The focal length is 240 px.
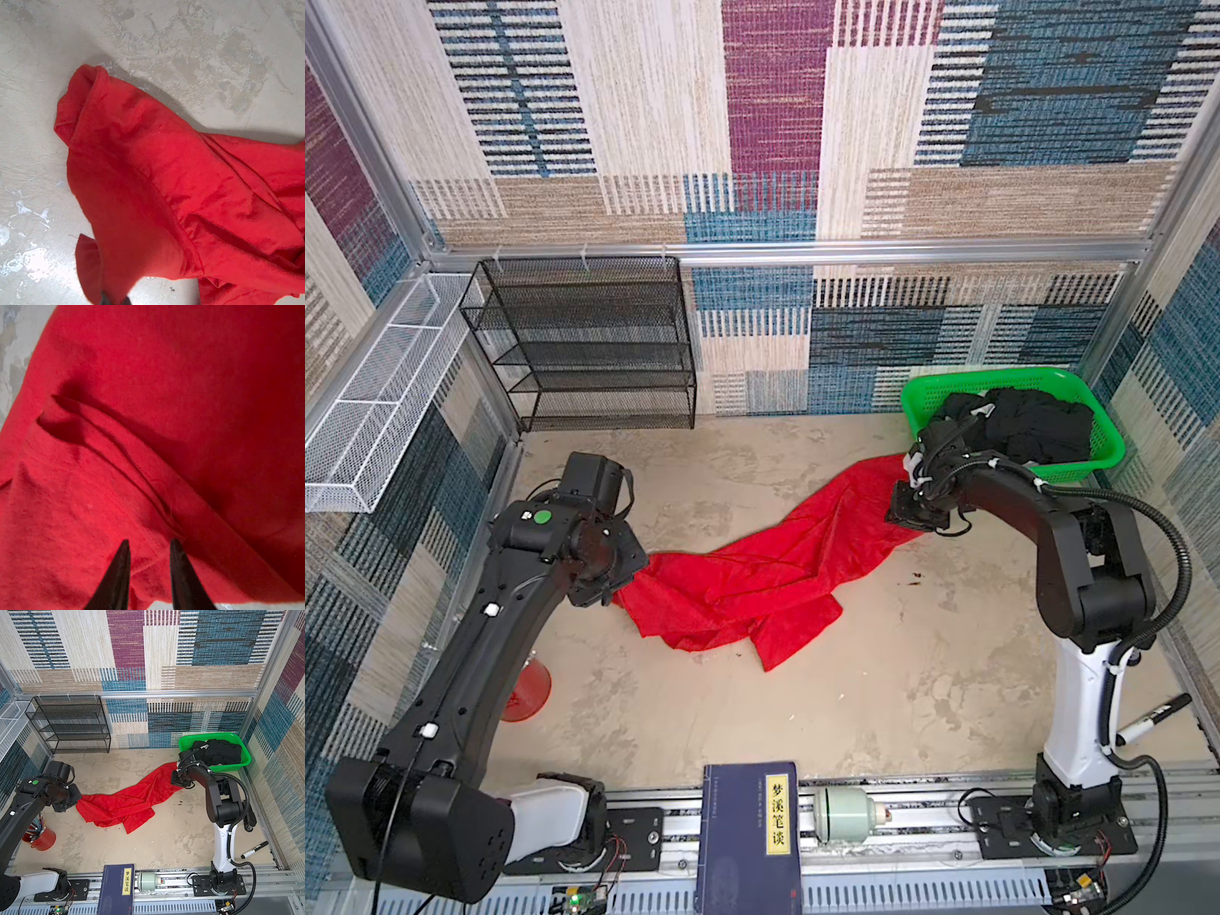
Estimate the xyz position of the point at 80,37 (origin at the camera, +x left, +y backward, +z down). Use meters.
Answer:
(0.080, -0.260, -0.116)

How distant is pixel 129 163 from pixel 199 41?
15.9 cm

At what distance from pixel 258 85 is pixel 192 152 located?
0.125 meters

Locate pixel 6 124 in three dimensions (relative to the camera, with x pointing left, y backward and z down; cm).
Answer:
(15.6, -23.7, -2.8)

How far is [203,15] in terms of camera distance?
30.5cm

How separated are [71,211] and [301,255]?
31.9 cm

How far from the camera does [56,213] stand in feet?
0.842

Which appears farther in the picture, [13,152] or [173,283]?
[173,283]

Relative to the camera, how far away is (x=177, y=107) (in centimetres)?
29.9

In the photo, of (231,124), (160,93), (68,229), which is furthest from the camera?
(231,124)

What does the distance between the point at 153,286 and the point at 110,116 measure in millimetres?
204

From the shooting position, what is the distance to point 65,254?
0.856ft

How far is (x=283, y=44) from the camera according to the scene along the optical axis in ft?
1.122

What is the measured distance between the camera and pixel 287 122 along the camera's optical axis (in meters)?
0.350

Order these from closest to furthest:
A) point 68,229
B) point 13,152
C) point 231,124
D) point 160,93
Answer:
point 13,152
point 68,229
point 160,93
point 231,124

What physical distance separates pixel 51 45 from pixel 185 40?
0.501ft

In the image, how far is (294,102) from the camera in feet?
1.154

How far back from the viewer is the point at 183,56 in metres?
0.299

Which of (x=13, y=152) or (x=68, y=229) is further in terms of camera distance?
(x=68, y=229)

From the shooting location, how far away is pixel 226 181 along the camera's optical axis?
0.307m

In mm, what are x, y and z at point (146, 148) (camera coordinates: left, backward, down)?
(9, -272, -4)

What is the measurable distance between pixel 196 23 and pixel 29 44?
190 mm

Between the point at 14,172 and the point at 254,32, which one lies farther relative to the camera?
the point at 254,32
